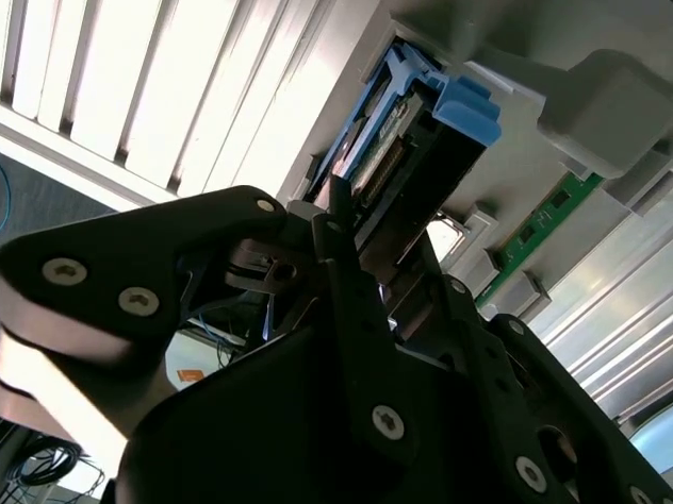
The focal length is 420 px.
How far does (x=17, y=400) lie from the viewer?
7.8 cm

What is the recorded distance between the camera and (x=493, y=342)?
9.8 cm

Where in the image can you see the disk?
(405, 119)

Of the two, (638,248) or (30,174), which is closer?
(638,248)

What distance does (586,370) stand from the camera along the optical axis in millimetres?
358

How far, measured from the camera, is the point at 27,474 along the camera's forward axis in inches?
65.23

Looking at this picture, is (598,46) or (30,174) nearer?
(598,46)

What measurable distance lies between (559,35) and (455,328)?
207mm

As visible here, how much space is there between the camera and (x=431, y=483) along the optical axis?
66mm

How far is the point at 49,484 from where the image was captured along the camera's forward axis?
169.5 centimetres

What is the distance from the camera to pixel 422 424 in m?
0.075

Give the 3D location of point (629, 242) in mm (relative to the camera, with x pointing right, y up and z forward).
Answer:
(205, 6, 293)

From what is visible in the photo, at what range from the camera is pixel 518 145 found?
258 mm

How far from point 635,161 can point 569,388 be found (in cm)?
7.3

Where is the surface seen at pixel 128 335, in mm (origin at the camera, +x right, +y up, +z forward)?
(-32, -13, 64)

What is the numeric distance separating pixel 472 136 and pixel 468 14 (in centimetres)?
14.7

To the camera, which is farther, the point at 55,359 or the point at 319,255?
the point at 319,255

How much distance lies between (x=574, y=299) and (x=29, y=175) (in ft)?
4.632
